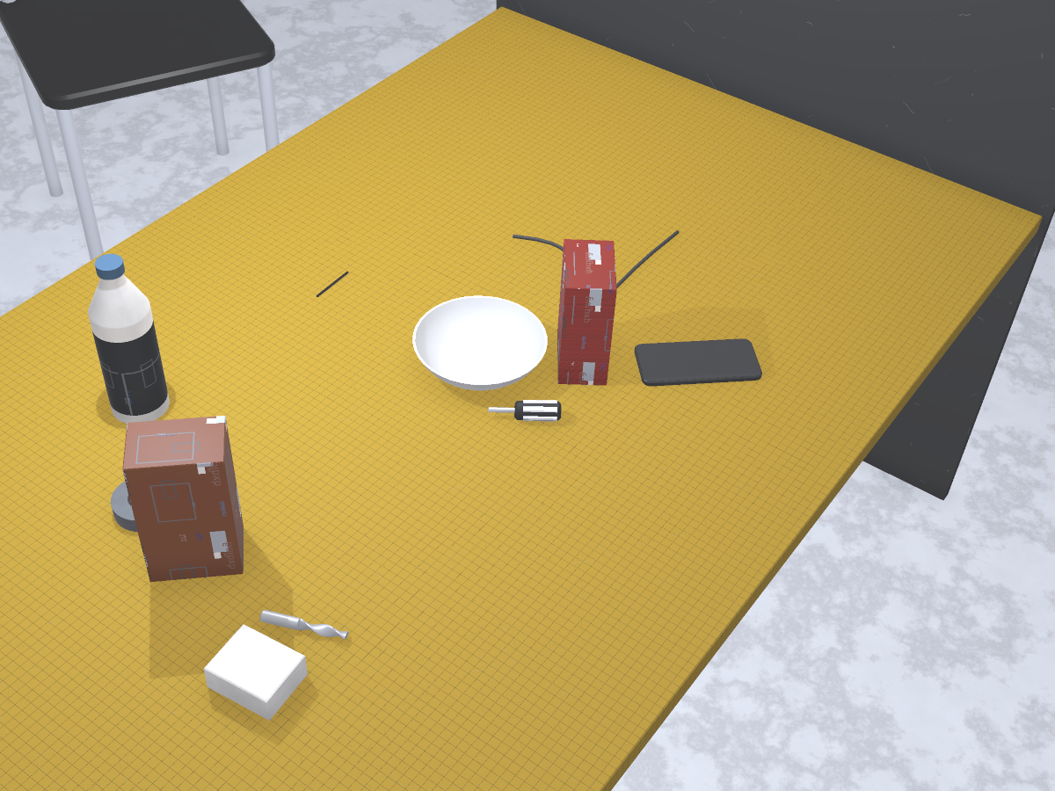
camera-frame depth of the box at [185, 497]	4 feet
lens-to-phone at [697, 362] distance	6 feet
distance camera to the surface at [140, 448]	4 feet
